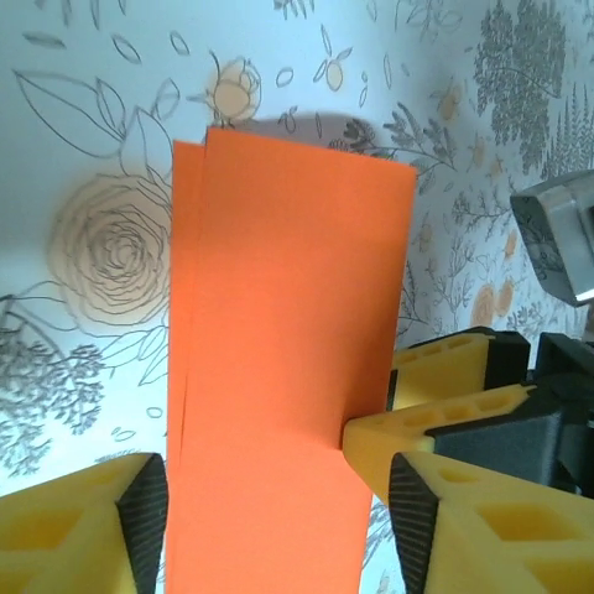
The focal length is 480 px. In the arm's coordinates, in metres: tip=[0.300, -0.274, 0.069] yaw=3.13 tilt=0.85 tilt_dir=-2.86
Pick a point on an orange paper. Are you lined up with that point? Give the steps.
Orange paper: at (287, 297)
Where the gripper would land if it went straight down: (130, 396)
Offset right in the image ≈ 0.053 m
Offset up in the image ≈ 0.020 m
Image right, in the arm's axes = (cos(yaw), sin(yaw)) = (cos(3.13), sin(3.13)) = (-1.000, 0.012)
Image up, in the arm's axes = (-sin(yaw), cos(yaw)) = (-0.012, -1.000)
Move = offset right * image right + offset up * image up = 0.053 * (-1.000, 0.012) + 0.020 * (-0.012, -1.000) = (-0.053, -0.019) m
Goal = tip + move = (0.300, -0.274) + (-0.053, -0.019) = (0.247, -0.293) m
Distance to move = sqrt((-0.053)^2 + (-0.019)^2) = 0.056 m
Lined up (within 0.02 m)? 0.056 >= 0.02, so no
